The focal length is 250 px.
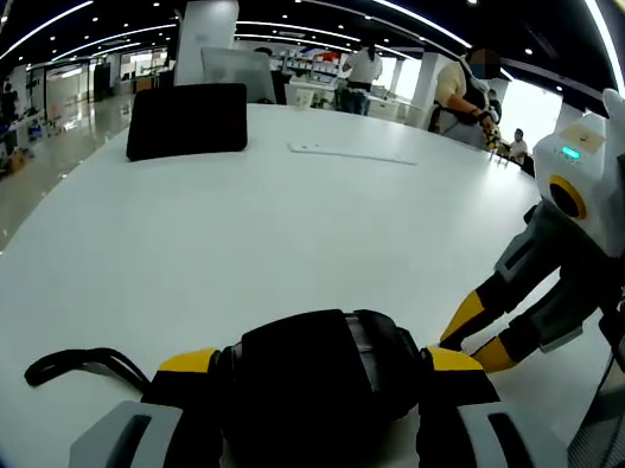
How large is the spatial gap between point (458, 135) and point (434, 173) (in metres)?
1.02

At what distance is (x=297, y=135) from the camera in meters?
0.57

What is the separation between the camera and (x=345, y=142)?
0.59m

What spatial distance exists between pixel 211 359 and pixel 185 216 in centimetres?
20.9

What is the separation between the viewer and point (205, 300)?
0.582ft

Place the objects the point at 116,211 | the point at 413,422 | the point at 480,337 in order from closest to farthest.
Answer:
the point at 413,422, the point at 480,337, the point at 116,211

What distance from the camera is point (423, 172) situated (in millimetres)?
524

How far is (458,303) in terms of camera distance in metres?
0.21

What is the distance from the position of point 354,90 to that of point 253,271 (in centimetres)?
294.4

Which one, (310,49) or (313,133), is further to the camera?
(310,49)

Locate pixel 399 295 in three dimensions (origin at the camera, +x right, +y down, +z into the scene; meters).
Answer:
(0.078, 0.056, 0.212)

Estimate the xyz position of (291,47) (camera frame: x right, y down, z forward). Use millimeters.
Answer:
(-631, -4750, 5126)

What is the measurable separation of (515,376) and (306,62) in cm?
639.6

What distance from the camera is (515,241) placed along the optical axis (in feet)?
0.47

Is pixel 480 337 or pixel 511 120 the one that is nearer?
pixel 480 337

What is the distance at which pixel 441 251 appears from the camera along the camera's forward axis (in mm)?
278

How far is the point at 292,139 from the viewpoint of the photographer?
540 mm

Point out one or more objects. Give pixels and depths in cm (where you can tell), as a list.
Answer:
- flat black tablet (187, 122): 38.0 cm
- rounded black tape measure (316, 386)
- counter (250, 222): 26.7 cm
